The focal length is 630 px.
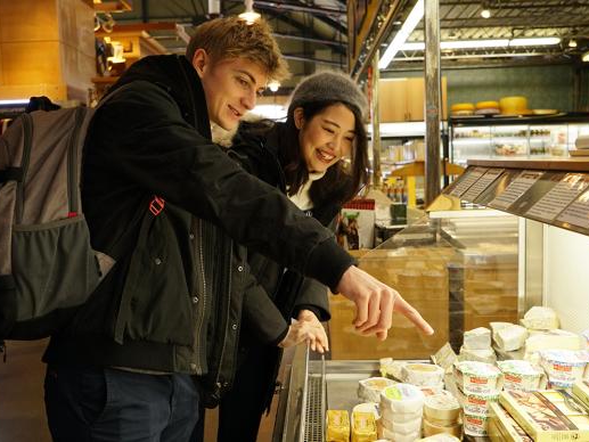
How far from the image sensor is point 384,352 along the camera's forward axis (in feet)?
8.02

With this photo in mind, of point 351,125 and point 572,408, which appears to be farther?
point 351,125

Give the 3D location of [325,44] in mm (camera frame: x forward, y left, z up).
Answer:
(16423, -808, 4619)

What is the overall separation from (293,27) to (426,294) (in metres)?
15.2

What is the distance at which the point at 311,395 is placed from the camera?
2074 mm

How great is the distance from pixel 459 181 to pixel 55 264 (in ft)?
4.33

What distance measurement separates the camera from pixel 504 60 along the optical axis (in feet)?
43.3

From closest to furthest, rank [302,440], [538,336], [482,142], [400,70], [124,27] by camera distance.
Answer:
[302,440] < [538,336] < [124,27] < [482,142] < [400,70]

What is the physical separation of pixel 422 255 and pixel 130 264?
140 cm

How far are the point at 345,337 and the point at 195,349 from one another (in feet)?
3.80

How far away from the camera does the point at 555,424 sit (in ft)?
5.27

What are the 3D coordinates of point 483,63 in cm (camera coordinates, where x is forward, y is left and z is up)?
(1334, -403, 336)

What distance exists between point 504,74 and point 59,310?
13921 mm

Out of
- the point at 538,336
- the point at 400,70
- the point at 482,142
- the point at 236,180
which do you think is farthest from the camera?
the point at 400,70

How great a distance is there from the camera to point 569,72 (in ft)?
44.5

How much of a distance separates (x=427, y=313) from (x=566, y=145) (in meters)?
9.21

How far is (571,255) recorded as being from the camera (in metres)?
2.26

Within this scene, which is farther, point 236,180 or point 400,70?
point 400,70

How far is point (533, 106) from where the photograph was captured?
1380 cm

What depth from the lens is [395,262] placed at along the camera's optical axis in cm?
246

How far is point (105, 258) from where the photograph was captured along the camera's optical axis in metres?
1.32

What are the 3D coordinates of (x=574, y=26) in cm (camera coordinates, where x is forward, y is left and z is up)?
(955, -428, 296)
